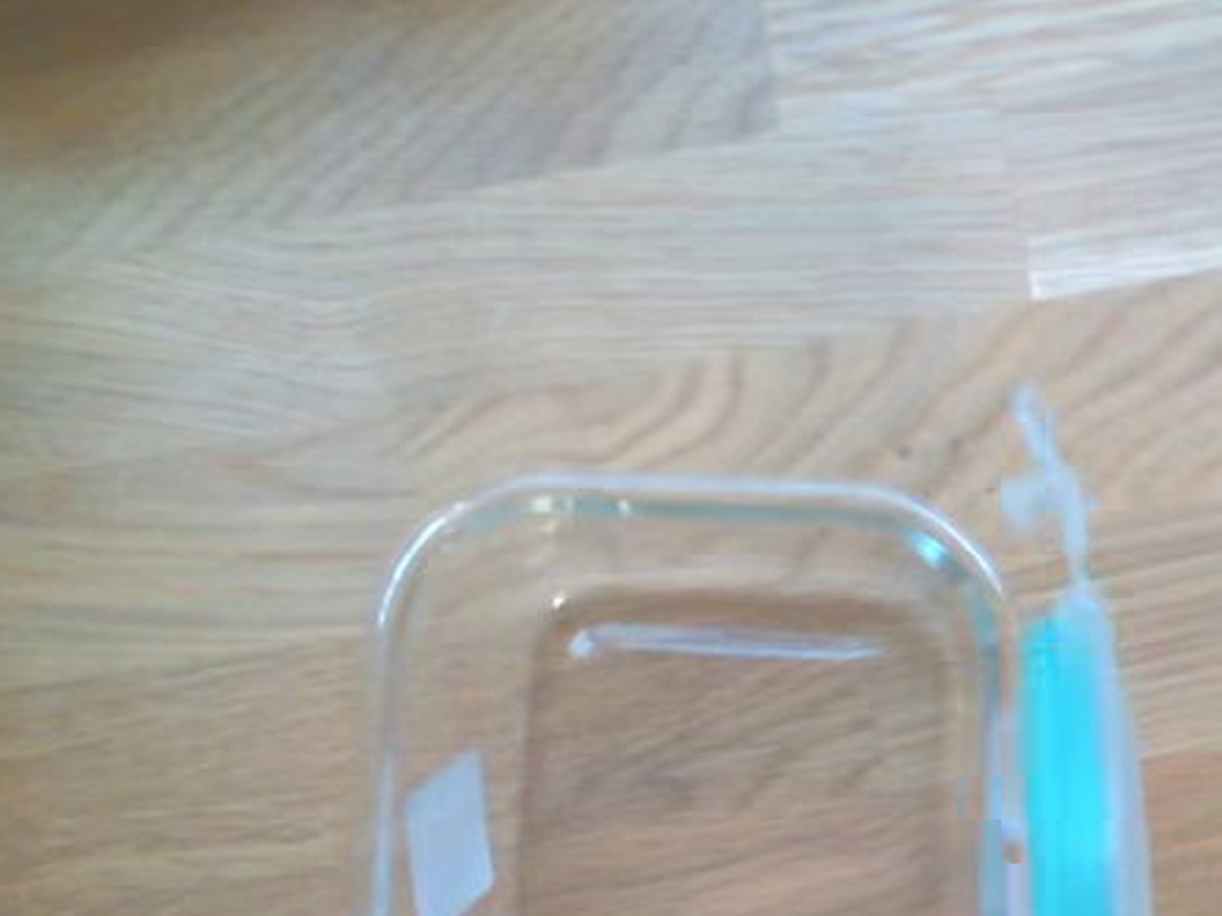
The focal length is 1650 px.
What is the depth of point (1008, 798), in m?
0.353
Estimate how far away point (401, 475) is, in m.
0.389
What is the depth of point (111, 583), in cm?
39.7
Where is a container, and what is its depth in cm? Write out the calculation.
Pixel: (751, 801)
Opposite edges: (373, 780), (1137, 780)
Size in the image = 1137 − 373 = 764 px
Physical size ≈ 16.9 cm
Depth = focal length × physical size / size in the image = 1650 × 16.9 / 764 = 36.5 cm
